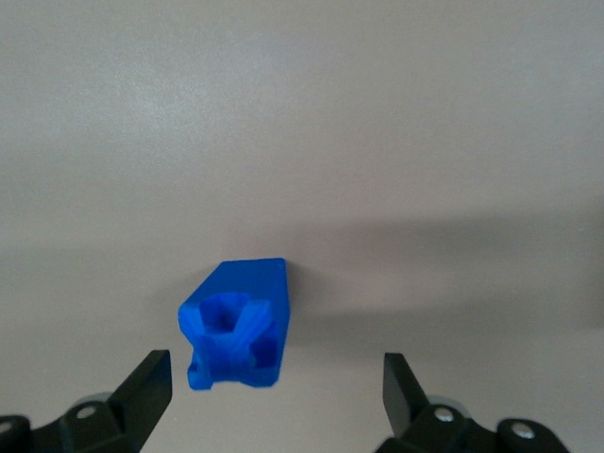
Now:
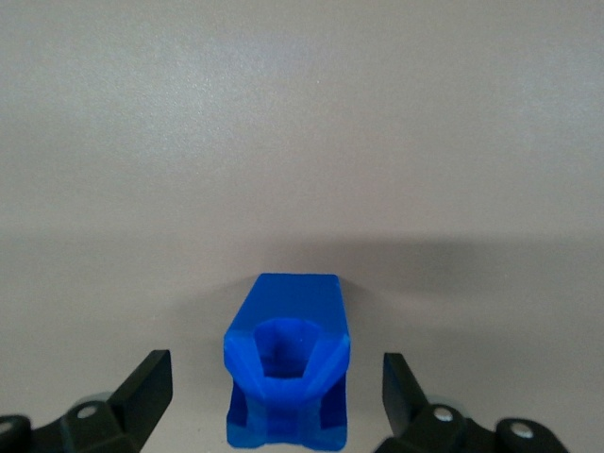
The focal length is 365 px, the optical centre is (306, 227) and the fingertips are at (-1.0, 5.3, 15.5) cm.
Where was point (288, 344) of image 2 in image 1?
[231, 312]
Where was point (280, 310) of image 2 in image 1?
[225, 287]
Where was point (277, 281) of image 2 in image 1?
[233, 267]
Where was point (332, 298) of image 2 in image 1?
[271, 275]
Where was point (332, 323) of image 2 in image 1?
[261, 293]
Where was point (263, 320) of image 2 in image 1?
[209, 295]
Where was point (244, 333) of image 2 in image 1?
[192, 305]
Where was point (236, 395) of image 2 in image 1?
[193, 353]
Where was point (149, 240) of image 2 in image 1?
[128, 242]
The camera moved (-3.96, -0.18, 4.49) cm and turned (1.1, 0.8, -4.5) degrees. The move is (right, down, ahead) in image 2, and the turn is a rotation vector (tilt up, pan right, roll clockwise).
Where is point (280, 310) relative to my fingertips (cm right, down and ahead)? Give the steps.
In image 1: (225, 287)
Lens distortion: small
Without the rotation = (225, 287) rotated by (-1.1, -0.8, 4.5) degrees = (215, 288)
Shift in x = 215 − 280 = -65 px
Pixels from centre = 215 − 306 = -91 px
Depth = (focal length × move right − pixels from centre × move ahead) ÷ shift = (365 × (-3.96) − (-91) × 4.49) ÷ (-65) = (-1445.4 − (-408.59)) ÷ (-65) = -1036.81 ÷ (-65) = 16.0 cm
Right of the camera = (x − centre x) × depth ÷ focal length = (280 − 306) × 16.0 ÷ 365 = -1.1 cm
Down from the camera = (y − centre y) × depth ÷ focal length = (310 − 227) × 16.0 ÷ 365 = 3.6 cm
Offset = (right, down, depth) − fingertips = (-1.1, 3.6, 16.0) − (-1.0, 5.3, 15.5) = (-0.1, -1.7, 0.5) cm
Between the fingers? maybe
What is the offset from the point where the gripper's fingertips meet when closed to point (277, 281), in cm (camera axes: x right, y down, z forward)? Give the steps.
In image 1: (233, 267)
Lens distortion: small
Without the rotation = (233, 267) rotated by (-1.1, -0.8, 4.5) degrees = (224, 268)
Shift in x = 224 − 277 = -53 px
Pixels from centre = 224 − 306 = -82 px
Depth = (focal length × move right − pixels from centre × move ahead) ÷ shift = (365 × (-3.96) − (-82) × 4.49) ÷ (-53) = (-1445.4 − (-368.18)) ÷ (-53) = -1077.22 ÷ (-53) = 20.3 cm
Right of the camera = (x − centre x) × depth ÷ focal length = (277 − 306) × 20.3 ÷ 365 = -1.6 cm
Down from the camera = (y − centre y) × depth ÷ focal length = (281 − 227) × 20.3 ÷ 365 = 3.0 cm
Offset = (right, down, depth) − fingertips = (-1.6, 3.0, 20.3) − (-1.0, 5.3, 15.5) = (-0.6, -2.3, 4.8) cm
Between the fingers? no
